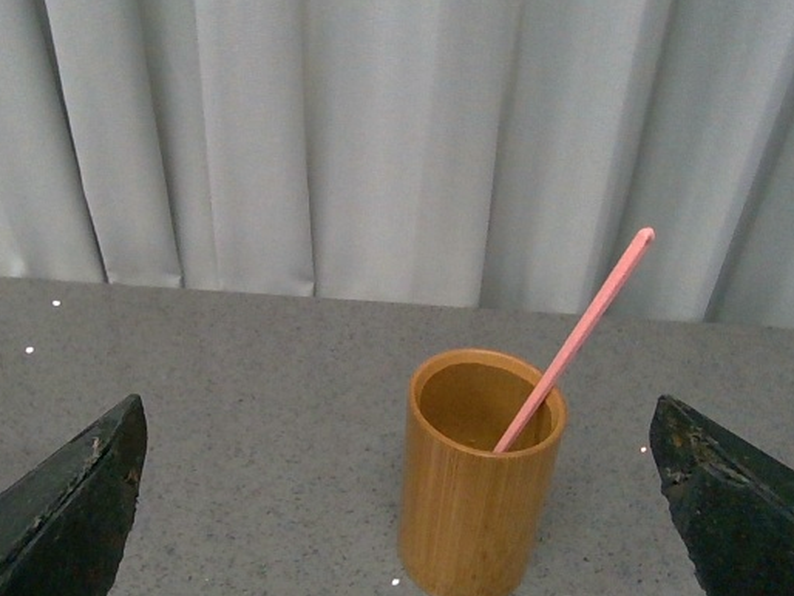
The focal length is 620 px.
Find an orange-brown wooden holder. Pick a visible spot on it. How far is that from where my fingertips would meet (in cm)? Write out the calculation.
Where the fingertips would meet: pixel (384, 411), depth ~ 10.0 cm
Orange-brown wooden holder: pixel (478, 476), depth ~ 30.2 cm
Ahead = object depth - fingertip depth = 30.2 - 10.0 = 20.2 cm
Right of the fingertips ~ 6.2 cm
Down from the fingertips ~ 7.8 cm
Straight-line distance = sqrt(ahead**2 + right**2 + down**2) = sqrt(20.2**2 + 6.2**2 + 7.8**2) = 22.5 cm
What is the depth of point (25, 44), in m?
0.530
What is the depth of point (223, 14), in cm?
48.9
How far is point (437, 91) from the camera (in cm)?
51.2
